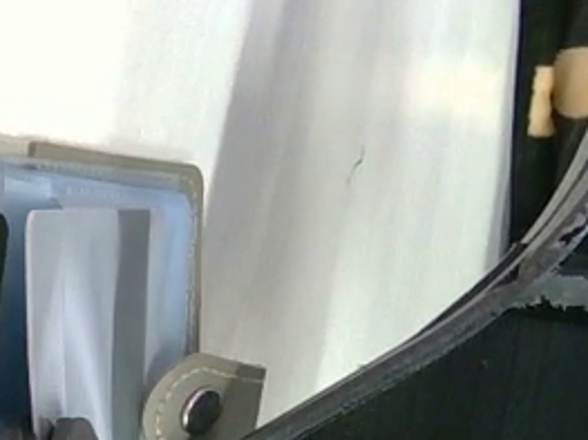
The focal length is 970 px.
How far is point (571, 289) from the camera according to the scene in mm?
165

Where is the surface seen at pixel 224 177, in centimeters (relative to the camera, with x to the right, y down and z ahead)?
(-1.6, -0.9, 21.9)

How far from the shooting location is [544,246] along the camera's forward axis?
6.45 inches

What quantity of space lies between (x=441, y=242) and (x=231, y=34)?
0.21 m

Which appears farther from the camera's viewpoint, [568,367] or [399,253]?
[399,253]

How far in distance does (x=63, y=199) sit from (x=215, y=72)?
6.3cm

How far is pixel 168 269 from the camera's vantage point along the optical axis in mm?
194

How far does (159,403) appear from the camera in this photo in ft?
0.62

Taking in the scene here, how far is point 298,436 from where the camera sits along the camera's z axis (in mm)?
173

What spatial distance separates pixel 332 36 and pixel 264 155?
5.4cm

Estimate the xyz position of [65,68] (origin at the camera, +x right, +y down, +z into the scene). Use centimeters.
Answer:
(-3.8, -2.5, 15.9)

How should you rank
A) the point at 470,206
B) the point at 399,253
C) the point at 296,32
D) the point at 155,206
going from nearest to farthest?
the point at 155,206 < the point at 296,32 < the point at 399,253 < the point at 470,206

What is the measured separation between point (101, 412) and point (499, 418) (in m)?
0.07

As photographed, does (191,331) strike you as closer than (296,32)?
Yes

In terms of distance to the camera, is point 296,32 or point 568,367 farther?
point 296,32

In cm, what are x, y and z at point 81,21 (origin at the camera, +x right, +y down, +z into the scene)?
(-3.6, -3.4, 16.2)

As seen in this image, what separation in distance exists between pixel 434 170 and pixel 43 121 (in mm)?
254

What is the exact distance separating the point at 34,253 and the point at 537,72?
387 mm

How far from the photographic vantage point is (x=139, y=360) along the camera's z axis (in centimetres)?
18.5

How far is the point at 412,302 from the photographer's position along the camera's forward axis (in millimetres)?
374

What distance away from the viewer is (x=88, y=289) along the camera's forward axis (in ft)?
0.55

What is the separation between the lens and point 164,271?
19.2 cm

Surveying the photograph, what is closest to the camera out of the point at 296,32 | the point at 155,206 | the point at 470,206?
the point at 155,206
